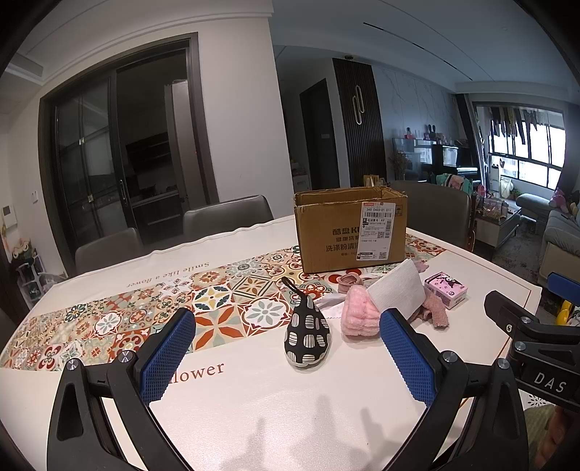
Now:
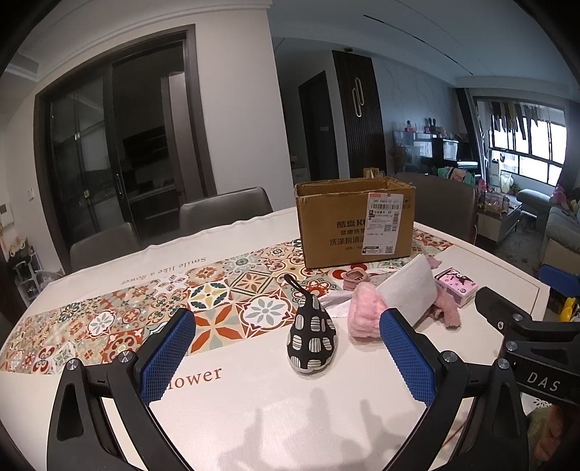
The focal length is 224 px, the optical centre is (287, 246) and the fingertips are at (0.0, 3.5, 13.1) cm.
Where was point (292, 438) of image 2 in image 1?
[290, 428]
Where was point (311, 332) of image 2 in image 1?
[306, 329]
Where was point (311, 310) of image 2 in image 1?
[306, 310]
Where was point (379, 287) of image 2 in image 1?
[369, 289]
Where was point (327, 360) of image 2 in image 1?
[320, 356]
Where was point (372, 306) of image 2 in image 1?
[362, 306]
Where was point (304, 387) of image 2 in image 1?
[301, 381]
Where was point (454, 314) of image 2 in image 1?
[442, 315]
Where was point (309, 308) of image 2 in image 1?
[303, 308]
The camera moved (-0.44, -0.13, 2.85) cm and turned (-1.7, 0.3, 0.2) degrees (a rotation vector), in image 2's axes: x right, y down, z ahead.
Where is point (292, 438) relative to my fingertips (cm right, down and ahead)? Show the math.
Match in image 1: (290, 428)
Lens distortion: too large to triangulate
Estimated depth ≈ 15.8 cm
Right of the camera ≈ 0.5 cm
Down from the camera ≈ 18.8 cm
Offset = (right, down, depth) − fingertips = (0.5, 18.8, 15.8) − (0.0, 3.5, 13.1) = (0.5, 15.3, 2.7) cm
Would closing now pinch that exact spot? no
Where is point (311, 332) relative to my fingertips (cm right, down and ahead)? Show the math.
Match in image 1: (306, 329)
Lens distortion: small
Without the rotation = (306, 329) rotated by (1.7, -0.3, -0.2) degrees = (305, 321)
Parallax in y = 321 − 332 = -11 px
Pixels from centre = 321 − 246 = 75 px
Depth = (focal length × move down − pixels from centre × move ahead) / parallax = (224 × (-0.13) − 75 × 2.85) / (-11) = (-29.12 − 213.75) / (-11) = -242.87 / (-11) = 22.1 cm
Right of the camera ≈ 2.6 cm
Down from the camera ≈ 9.0 cm
Offset = (right, down, depth) − fingertips = (2.6, 9.0, 22.1) − (0.0, 3.5, 13.1) = (2.6, 5.5, 9.0) cm
Would closing now pinch that exact spot? no
